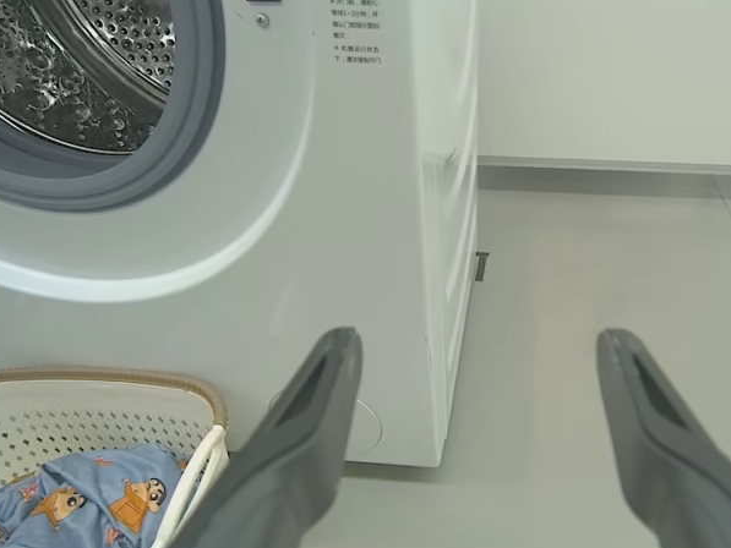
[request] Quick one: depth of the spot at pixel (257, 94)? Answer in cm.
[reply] 43.1 cm
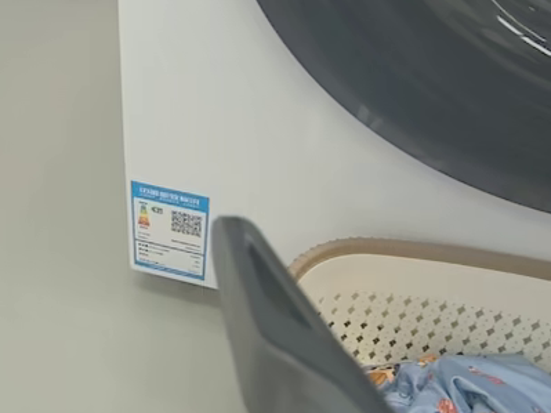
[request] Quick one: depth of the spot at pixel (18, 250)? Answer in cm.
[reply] 64.4 cm
